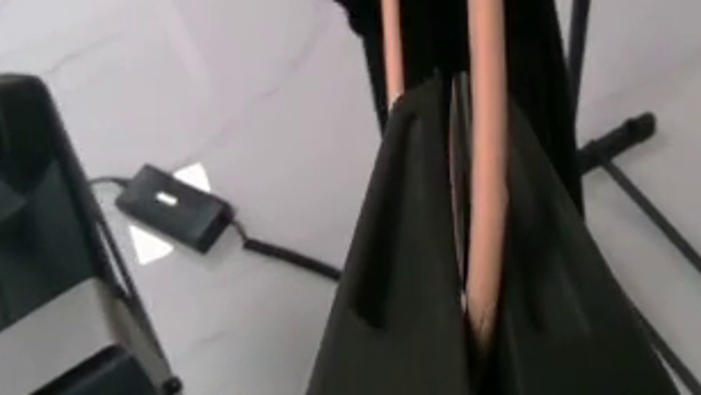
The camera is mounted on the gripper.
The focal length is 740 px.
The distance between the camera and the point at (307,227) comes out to 1.34 metres.
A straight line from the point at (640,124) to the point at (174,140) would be 0.90 metres long.
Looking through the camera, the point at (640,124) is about 1.32 metres away.
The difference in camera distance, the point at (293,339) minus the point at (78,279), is 0.76 metres.
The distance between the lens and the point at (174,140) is 1.50 metres.
